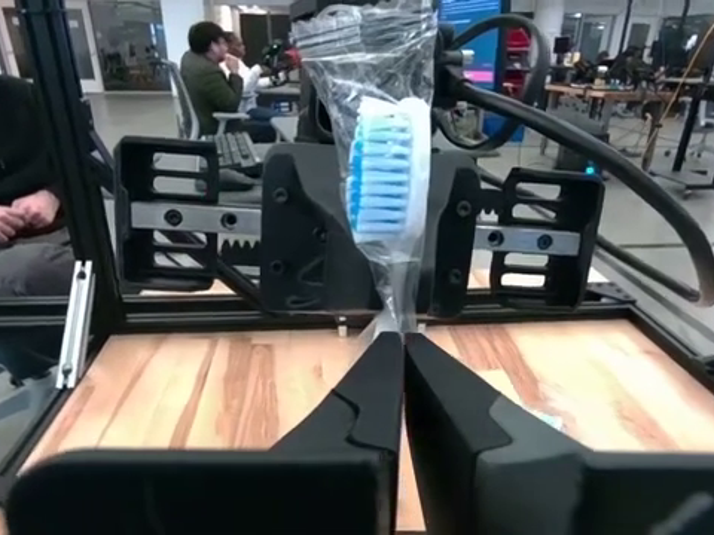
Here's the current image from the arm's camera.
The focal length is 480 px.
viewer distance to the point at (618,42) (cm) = 488.4
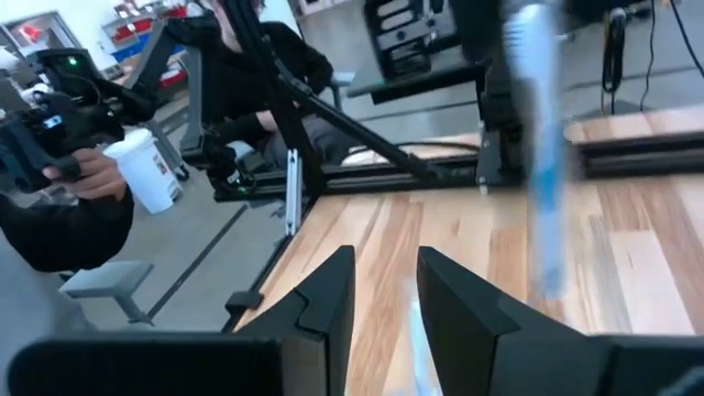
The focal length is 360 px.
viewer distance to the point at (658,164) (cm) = 46.1
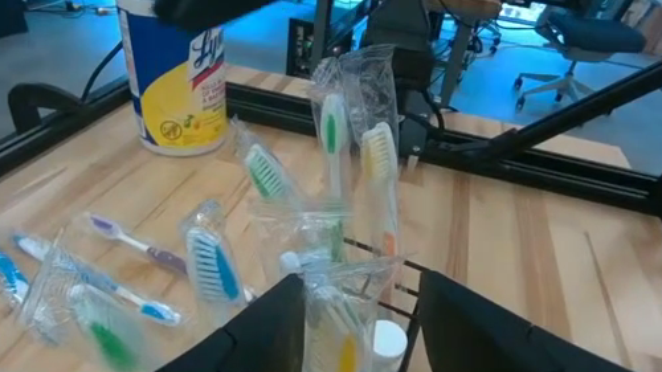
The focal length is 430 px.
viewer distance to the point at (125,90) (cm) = 61.0
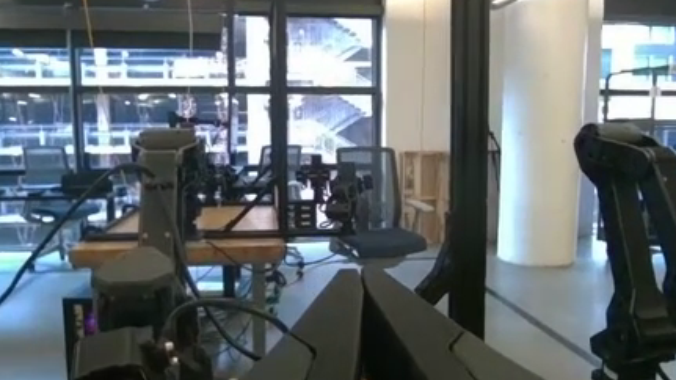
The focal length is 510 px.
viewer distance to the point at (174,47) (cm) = 439.1
